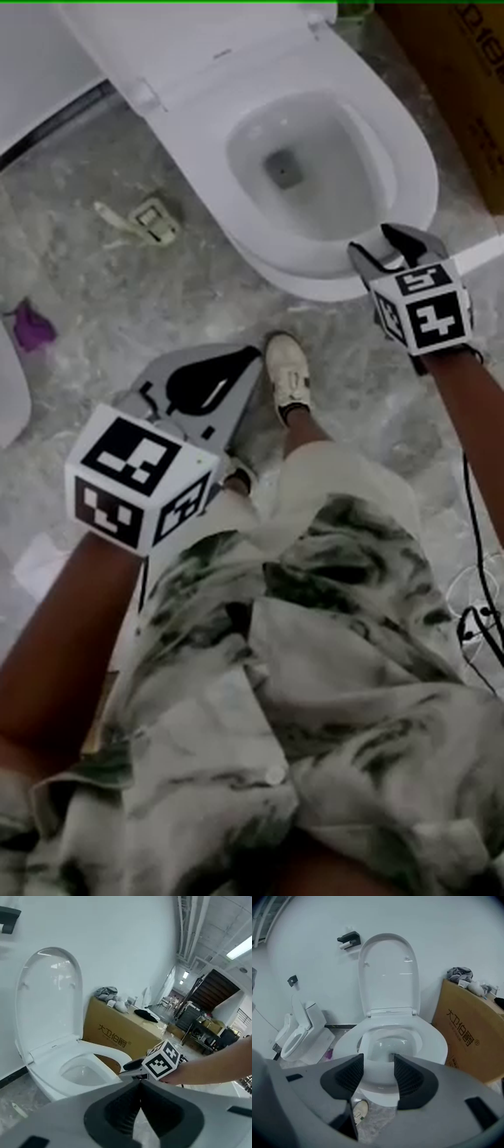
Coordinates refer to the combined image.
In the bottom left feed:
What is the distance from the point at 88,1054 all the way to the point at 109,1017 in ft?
1.38

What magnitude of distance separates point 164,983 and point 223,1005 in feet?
8.94

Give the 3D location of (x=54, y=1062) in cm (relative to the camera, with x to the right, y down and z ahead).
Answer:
(-40.4, 21.8, 46.8)

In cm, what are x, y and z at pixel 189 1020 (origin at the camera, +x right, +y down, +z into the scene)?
(219.1, -7.4, 297.4)

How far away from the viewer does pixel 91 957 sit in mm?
747

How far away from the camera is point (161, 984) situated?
3635 mm

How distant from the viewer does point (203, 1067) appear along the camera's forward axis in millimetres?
198

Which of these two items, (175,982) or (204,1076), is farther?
(175,982)

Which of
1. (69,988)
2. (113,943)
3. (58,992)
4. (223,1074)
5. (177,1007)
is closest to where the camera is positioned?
(223,1074)

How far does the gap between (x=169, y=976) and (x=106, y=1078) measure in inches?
179.17

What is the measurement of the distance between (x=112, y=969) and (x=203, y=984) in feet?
13.78

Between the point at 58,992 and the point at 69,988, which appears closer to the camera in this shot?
the point at 58,992

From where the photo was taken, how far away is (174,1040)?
2.75m

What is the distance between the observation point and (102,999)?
101.6cm

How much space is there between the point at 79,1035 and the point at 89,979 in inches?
20.48

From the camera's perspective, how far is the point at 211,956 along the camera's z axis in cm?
208.7

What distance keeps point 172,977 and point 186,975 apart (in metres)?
0.72

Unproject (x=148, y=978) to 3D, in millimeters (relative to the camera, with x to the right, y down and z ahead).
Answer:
(500, -1008, 2124)

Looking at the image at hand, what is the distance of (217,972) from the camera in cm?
239.1

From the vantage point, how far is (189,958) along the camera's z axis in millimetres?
2679

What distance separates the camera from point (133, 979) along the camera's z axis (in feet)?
5.22

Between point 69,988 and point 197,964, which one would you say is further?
point 197,964

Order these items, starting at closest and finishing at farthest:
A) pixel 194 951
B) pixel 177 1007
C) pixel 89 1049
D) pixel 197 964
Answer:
pixel 89 1049 < pixel 194 951 < pixel 197 964 < pixel 177 1007
